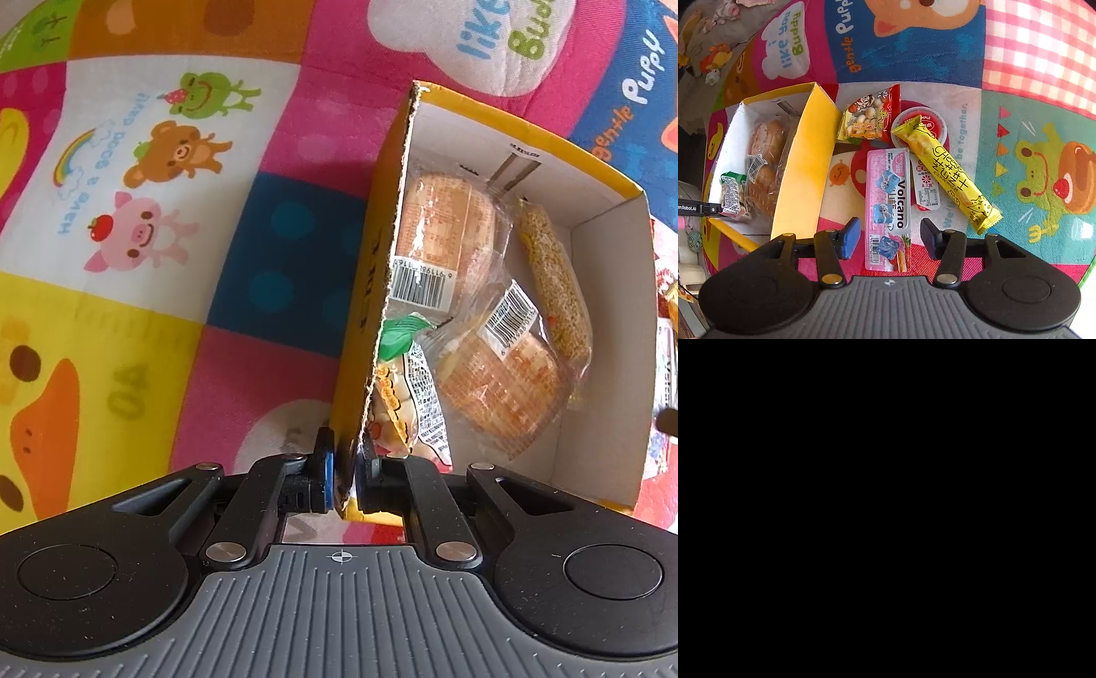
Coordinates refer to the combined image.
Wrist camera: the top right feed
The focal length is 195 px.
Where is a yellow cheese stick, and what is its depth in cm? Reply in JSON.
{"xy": [947, 172], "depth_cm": 17.5}
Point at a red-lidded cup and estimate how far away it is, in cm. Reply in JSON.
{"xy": [935, 125], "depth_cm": 20.3}
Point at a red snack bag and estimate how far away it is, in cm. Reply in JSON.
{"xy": [871, 117], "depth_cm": 22.3}
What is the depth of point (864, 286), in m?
0.054
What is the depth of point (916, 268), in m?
0.184
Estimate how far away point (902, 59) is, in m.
0.208
